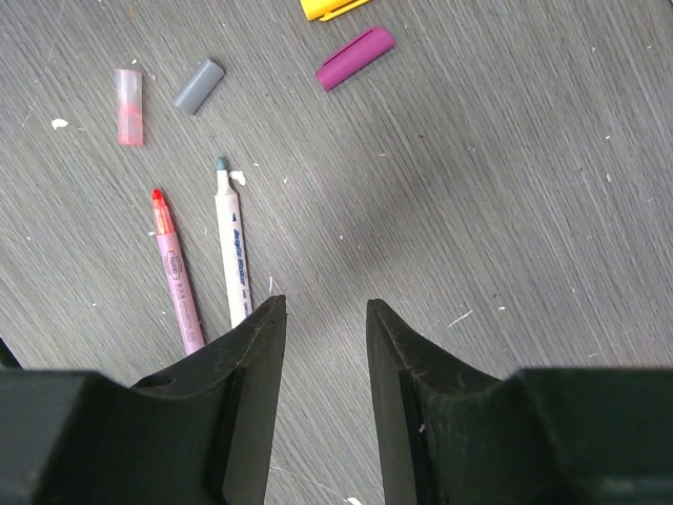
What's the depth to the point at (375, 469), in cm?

27 cm

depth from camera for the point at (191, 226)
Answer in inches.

10 in

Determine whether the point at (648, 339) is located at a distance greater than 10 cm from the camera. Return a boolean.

True

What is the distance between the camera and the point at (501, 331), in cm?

24 cm

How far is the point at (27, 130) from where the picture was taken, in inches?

9 in

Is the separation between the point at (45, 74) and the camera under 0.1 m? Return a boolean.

False

